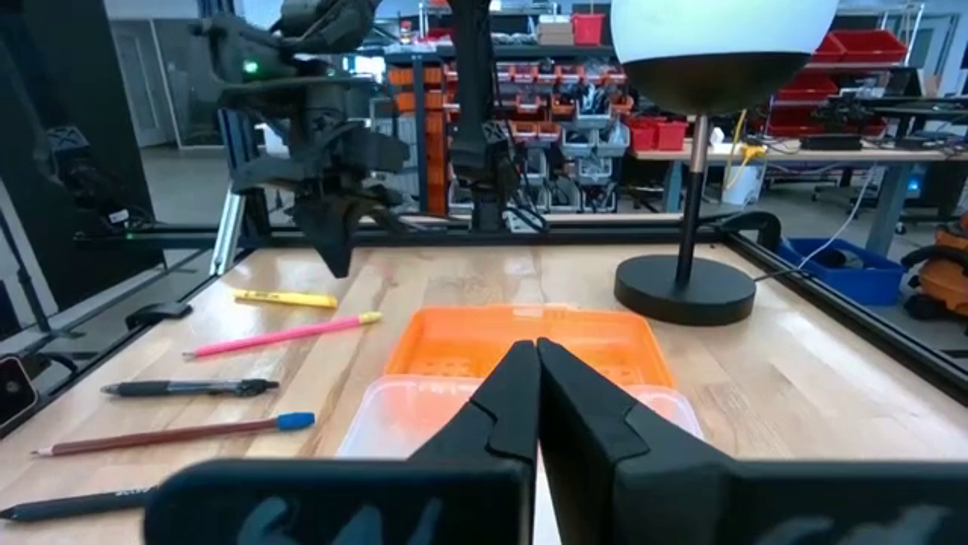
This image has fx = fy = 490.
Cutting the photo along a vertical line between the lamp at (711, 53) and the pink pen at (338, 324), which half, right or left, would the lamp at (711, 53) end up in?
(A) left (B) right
(B)
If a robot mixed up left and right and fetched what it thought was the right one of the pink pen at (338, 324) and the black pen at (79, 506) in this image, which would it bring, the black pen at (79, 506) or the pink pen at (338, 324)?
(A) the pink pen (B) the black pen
(B)
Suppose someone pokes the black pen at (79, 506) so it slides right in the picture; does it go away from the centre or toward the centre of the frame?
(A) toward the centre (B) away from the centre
(A)
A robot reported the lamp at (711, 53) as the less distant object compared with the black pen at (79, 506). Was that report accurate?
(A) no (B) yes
(A)
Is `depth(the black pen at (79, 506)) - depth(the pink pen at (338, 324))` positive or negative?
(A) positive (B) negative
(B)
